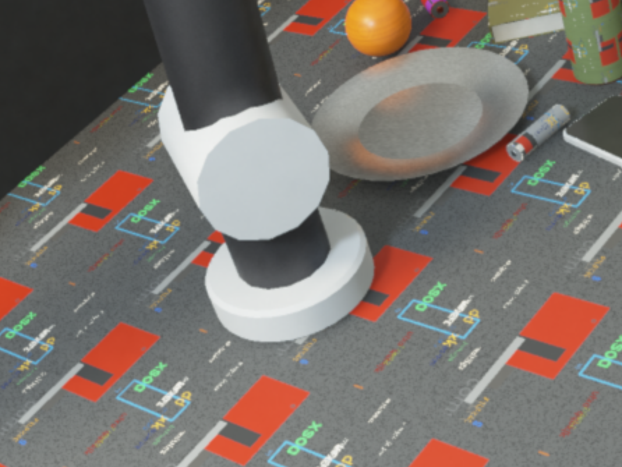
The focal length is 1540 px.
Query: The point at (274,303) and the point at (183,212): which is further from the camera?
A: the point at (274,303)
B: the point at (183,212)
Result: B
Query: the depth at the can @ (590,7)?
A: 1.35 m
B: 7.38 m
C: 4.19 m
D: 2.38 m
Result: A
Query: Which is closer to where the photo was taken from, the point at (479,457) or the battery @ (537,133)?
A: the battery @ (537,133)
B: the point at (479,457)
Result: B
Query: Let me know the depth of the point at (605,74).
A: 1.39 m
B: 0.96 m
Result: A
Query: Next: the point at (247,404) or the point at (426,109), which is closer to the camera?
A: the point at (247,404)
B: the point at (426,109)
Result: A
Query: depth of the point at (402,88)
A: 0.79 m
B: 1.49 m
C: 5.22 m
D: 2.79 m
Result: B
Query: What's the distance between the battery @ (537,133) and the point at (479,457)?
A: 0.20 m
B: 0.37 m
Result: B
